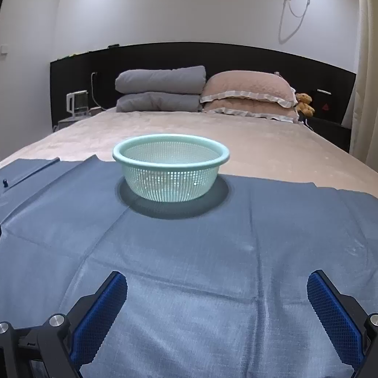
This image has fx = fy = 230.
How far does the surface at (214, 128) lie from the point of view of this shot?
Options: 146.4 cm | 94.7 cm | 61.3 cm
94.7 cm
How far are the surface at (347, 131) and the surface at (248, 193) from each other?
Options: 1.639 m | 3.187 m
1.639 m
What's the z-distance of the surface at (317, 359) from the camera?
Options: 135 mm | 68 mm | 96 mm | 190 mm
135 mm
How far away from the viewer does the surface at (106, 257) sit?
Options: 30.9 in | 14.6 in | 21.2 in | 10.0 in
10.0 in
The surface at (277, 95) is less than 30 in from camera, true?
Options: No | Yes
No
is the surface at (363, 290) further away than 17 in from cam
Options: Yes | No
No
